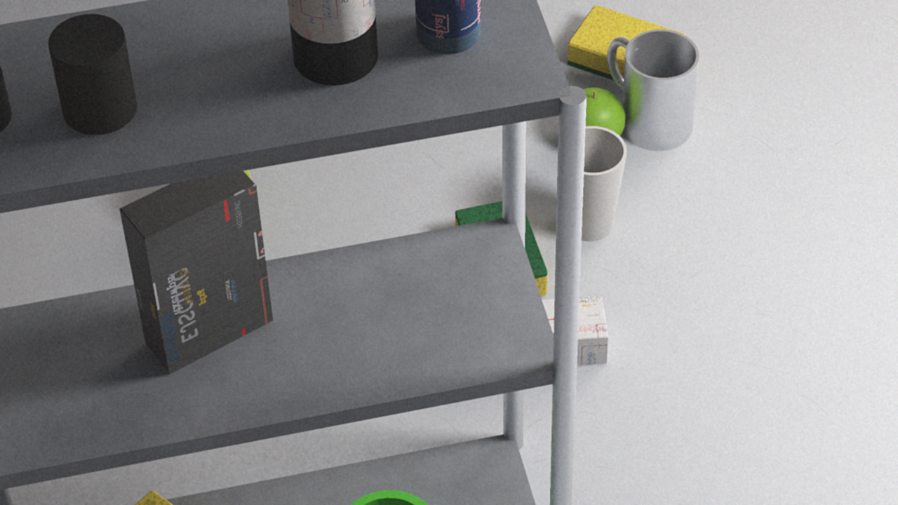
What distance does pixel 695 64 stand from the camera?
2302mm

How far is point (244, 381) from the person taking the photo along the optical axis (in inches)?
69.43

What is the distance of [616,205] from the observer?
226.2cm

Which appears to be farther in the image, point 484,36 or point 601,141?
point 601,141

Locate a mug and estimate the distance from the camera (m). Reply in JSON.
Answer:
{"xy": [657, 87], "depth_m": 2.297}

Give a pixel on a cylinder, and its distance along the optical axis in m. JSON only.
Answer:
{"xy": [92, 73], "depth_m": 1.481}

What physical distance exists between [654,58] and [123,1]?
2.039 feet

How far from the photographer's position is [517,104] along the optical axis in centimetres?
153.5

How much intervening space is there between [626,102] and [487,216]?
0.209 metres

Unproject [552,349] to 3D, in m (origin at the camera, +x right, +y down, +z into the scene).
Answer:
(0.083, 0.078, 1.778)

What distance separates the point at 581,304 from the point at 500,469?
0.200 meters

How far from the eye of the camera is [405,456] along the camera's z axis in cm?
208.5

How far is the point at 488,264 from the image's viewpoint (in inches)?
72.43

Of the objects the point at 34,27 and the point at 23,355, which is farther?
the point at 23,355

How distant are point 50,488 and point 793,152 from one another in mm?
854

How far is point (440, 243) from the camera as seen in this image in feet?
6.090

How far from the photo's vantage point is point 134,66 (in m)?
1.568

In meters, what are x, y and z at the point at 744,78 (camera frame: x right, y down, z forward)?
(0.323, -0.191, 2.438)

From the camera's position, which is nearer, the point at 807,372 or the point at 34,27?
the point at 34,27
